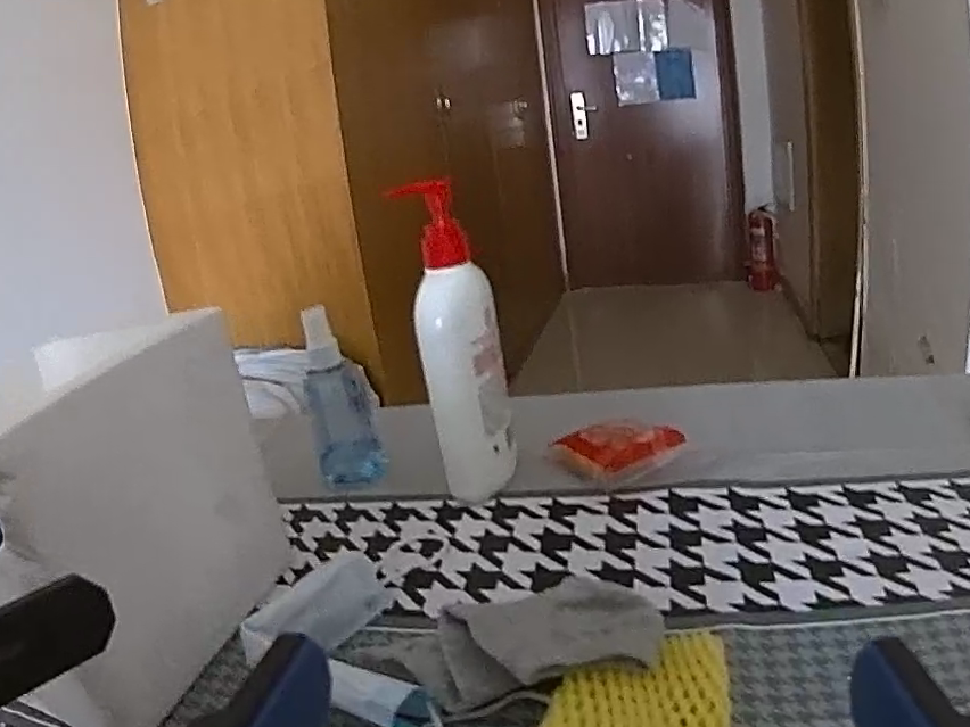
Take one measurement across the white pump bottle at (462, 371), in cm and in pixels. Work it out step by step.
True size ≈ 19.9 cm
Opposite edges: (433, 181), (483, 500)
Apparent size = √((483 − 433)² + (500 − 181)²) = 323 px
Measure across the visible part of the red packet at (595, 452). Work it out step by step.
True size ≈ 8.6 cm
Opposite edges: (551, 452), (676, 452)
Apparent size = 676 − 551 = 125 px
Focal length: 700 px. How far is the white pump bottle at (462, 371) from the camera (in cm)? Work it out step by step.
Distance from the camera = focal length × true size / apparent size = 700 × 19.9 / 323 = 43.1 cm
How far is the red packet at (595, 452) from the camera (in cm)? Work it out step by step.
Distance from the camera = focal length × true size / apparent size = 700 × 8.6 / 125 = 48.2 cm
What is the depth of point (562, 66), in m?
3.393
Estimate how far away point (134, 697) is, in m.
0.260
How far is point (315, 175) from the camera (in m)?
1.351
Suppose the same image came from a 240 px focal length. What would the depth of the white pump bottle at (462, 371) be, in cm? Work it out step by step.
Distance from the camera = focal length × true size / apparent size = 240 × 19.9 / 323 = 14.8 cm
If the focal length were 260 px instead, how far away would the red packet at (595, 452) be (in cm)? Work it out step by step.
Distance from the camera = focal length × true size / apparent size = 260 × 8.6 / 125 = 17.9 cm
